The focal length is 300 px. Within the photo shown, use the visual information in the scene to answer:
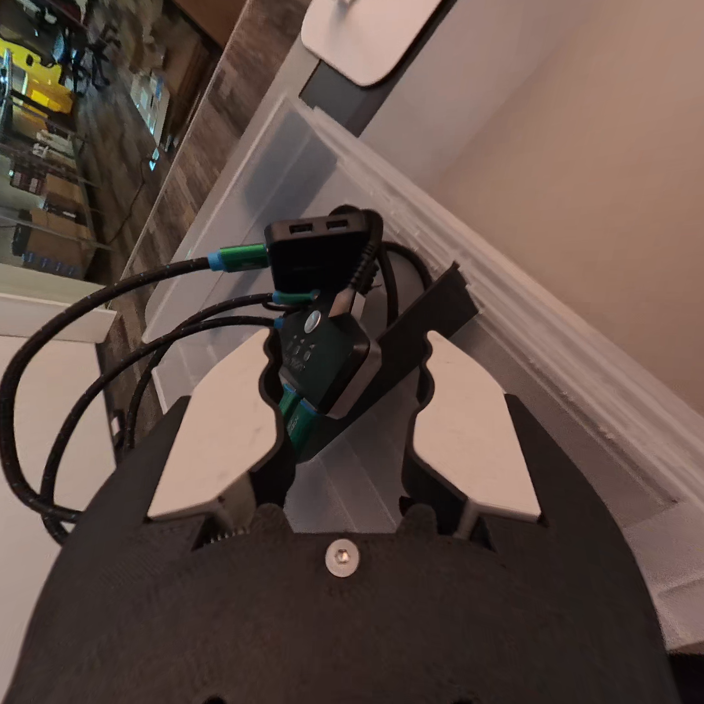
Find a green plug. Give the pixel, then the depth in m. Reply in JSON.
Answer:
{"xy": [240, 257], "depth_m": 0.161}

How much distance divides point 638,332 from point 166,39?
319.9 centimetres

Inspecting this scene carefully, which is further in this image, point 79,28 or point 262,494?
point 79,28

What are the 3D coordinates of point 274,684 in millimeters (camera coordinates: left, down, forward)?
(10, 43, 38)

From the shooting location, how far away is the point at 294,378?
0.516ft

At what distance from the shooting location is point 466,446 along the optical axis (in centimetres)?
7.3

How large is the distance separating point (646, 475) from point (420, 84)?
302mm

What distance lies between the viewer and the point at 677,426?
0.140 meters

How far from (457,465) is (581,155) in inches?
8.05

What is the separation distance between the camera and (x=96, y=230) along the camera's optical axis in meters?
3.164

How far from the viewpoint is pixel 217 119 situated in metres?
1.894

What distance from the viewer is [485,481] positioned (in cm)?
6.6

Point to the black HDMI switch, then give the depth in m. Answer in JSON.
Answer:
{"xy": [323, 365], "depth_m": 0.145}

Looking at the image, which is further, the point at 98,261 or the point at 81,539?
the point at 98,261

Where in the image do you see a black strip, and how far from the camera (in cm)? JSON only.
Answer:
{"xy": [426, 312], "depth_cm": 16.0}

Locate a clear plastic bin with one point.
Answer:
(533, 343)

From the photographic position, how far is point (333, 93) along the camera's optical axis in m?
0.290

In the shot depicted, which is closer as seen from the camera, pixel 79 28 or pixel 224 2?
pixel 224 2

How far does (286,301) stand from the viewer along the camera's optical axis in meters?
0.179

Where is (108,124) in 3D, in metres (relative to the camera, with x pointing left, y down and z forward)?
(2.764, -2.589, 3.356)

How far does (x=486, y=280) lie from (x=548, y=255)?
44 millimetres
